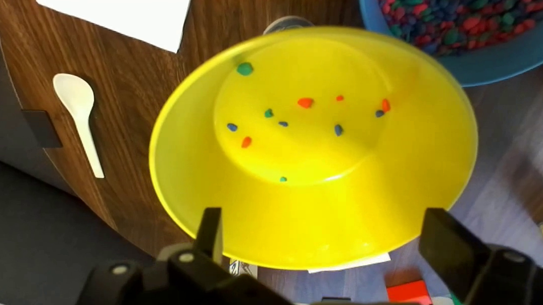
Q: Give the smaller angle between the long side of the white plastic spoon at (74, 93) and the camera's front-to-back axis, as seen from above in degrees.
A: 1 degree.
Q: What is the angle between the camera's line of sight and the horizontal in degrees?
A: 50 degrees.
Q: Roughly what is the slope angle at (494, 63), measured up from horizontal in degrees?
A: 65 degrees.
